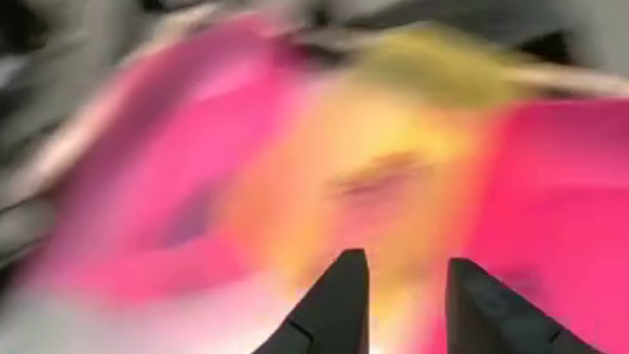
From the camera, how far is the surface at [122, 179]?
About 22.0 inches

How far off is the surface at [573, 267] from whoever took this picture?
About 11.8 inches

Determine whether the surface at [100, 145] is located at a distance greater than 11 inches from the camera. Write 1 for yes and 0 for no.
1

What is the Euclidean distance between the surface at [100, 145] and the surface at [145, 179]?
About 2.1 inches

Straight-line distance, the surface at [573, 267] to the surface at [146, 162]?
About 16.7 inches

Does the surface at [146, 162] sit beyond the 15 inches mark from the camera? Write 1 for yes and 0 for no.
1

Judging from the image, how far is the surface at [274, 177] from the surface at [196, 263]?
About 3.6 inches

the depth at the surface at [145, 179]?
About 22.2 inches

